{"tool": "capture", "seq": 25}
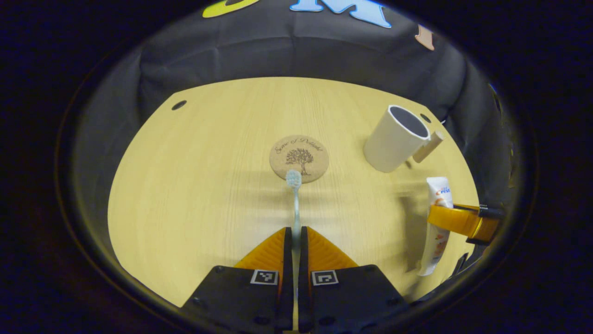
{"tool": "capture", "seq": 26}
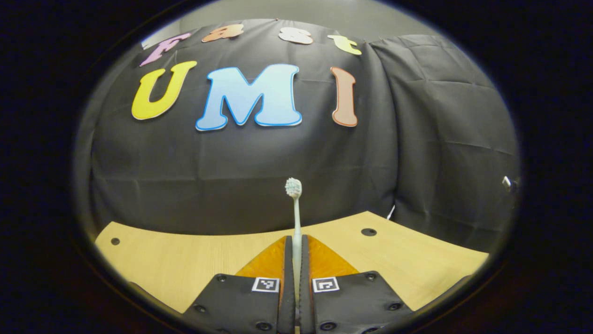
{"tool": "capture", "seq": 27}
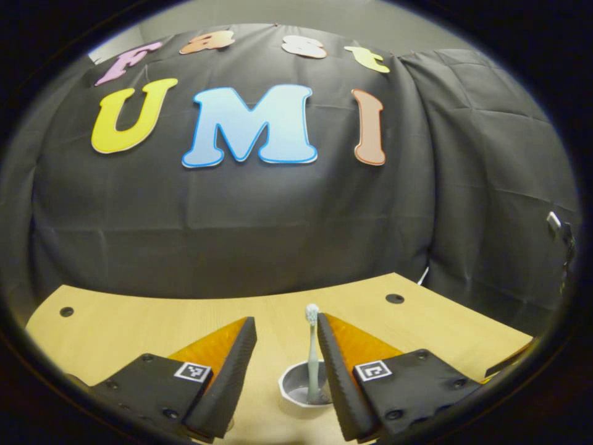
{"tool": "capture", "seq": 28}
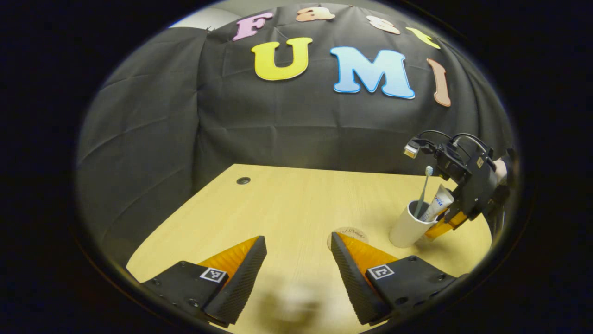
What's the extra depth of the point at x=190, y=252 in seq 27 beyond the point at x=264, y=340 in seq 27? approx. 0.155 m
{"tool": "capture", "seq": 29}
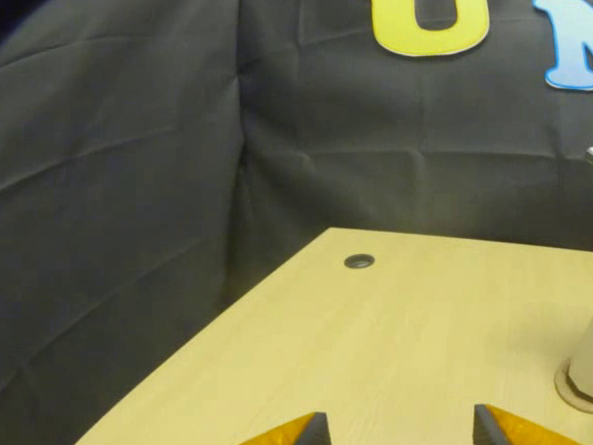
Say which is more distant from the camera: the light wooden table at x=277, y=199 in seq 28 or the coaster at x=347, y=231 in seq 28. the light wooden table
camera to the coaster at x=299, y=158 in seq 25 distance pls approx. 0.228 m
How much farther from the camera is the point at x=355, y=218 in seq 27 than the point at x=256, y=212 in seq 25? 0.424 m
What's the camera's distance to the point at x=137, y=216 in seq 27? approx. 0.430 m
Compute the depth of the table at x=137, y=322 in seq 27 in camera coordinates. approx. 0.288 m
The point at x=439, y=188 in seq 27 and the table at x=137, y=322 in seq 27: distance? approx. 1.124 m
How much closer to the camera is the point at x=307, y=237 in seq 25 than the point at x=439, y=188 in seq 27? 0.532 m
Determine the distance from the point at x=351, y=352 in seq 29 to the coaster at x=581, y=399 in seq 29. approx. 0.280 m
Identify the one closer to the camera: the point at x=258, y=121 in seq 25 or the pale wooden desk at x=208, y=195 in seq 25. the pale wooden desk at x=208, y=195 in seq 25
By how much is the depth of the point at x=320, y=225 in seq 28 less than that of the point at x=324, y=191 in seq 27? 0.220 m
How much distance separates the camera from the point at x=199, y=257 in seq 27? approx. 0.491 m
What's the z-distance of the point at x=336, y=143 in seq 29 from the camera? approx. 0.846 m
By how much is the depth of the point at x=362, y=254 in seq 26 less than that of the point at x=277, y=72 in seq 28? 0.284 m
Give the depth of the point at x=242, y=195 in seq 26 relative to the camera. approx. 0.476 m
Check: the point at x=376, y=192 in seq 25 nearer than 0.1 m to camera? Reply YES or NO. NO
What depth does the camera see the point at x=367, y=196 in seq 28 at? approx. 0.451 m
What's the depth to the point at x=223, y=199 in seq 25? approx. 0.187 m
